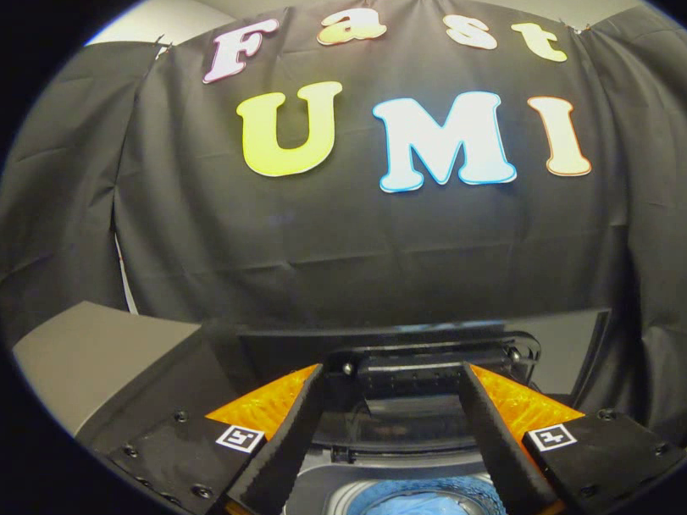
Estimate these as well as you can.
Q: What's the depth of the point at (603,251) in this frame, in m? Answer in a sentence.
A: Along the camera's viewing axis, the point at (603,251) is 0.530 metres out.
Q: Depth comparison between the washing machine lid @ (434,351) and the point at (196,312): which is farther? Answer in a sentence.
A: Of the washing machine lid @ (434,351) and the point at (196,312), the one farther from the camera is the point at (196,312).
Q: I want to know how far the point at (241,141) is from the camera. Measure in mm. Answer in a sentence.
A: Along the camera's viewing axis, the point at (241,141) is 718 millimetres out.
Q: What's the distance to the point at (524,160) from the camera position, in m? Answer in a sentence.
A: In camera coordinates, the point at (524,160) has a depth of 0.556 metres.
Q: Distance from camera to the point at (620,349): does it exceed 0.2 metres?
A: yes
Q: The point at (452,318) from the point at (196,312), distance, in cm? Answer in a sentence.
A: The vector from the point at (452,318) to the point at (196,312) has a length of 82.4 centimetres.
